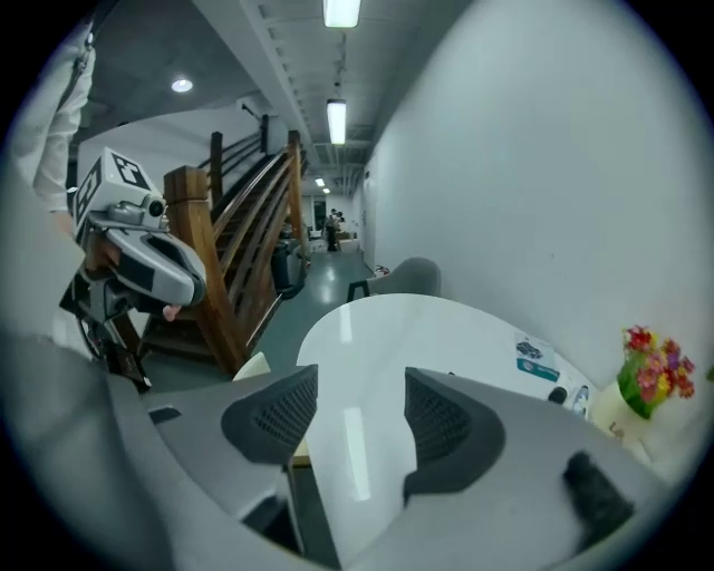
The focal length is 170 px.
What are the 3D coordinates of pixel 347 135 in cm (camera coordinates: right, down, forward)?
(-26.5, -270.6, 244.9)

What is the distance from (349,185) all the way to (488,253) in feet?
14.36

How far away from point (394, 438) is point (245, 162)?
4.61m

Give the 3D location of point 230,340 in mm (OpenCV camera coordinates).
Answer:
(-748, 315, 790)

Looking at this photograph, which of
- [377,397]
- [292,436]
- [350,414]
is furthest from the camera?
[377,397]

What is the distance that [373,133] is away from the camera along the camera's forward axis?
7.813 ft

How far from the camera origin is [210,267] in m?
0.66

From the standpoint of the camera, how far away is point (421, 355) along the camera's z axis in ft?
1.07

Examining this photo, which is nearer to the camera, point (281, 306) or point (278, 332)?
point (278, 332)

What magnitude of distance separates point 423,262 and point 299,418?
900 millimetres

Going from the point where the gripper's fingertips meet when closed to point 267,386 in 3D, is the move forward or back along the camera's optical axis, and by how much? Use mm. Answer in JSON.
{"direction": "back", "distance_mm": 47}

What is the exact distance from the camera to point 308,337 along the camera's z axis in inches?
14.66

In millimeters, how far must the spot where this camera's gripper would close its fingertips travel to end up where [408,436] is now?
186

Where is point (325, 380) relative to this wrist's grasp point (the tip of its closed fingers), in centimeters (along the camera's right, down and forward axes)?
(-5.8, 11.4, 16.2)

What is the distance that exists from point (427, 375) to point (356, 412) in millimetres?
200

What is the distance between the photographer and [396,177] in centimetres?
153.1

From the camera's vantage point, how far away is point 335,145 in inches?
105.55

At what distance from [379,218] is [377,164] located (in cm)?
88.2

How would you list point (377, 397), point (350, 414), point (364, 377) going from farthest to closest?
point (364, 377) > point (377, 397) > point (350, 414)

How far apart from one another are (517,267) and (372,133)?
10.877ft

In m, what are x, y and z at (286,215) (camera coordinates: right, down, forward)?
(-1.099, -1.007, 2.219)

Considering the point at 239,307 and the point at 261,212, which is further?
the point at 261,212

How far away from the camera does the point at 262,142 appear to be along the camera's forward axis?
3.12 m

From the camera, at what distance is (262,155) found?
131.92 inches

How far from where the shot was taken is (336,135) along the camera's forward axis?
2021 mm

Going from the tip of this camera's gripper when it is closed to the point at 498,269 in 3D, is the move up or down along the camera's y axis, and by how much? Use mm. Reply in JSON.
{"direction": "up", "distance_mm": 109}

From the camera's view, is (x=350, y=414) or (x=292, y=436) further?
(x=350, y=414)
